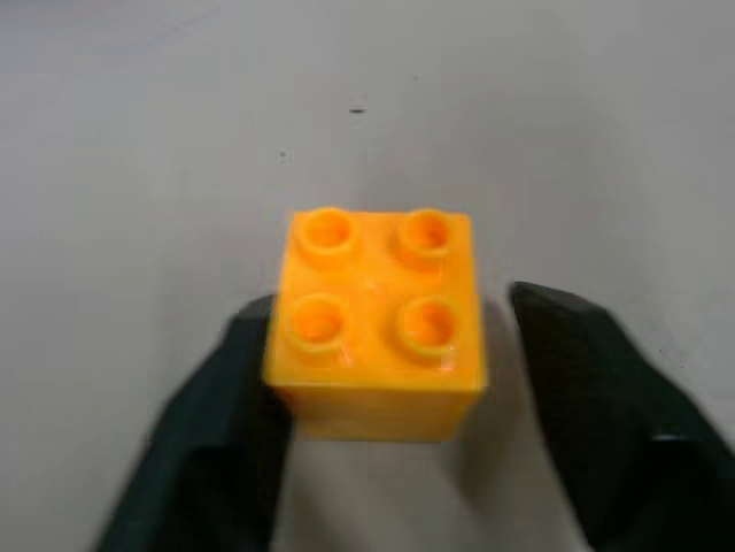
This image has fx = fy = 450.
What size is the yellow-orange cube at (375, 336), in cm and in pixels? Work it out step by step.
Actual size ≈ 4.3 cm
Endpoints: (374, 439), (377, 212)
Size in the image = √((377 − 374)² + (439 − 212)²) = 227 px
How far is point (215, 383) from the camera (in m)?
0.072
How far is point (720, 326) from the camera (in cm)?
10.5
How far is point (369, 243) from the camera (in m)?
0.079
